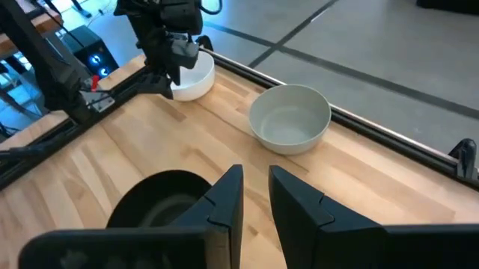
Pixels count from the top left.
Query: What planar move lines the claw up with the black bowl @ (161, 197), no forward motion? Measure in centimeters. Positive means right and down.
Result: (-12.8, 16.7)
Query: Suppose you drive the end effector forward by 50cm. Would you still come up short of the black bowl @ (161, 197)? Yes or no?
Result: no
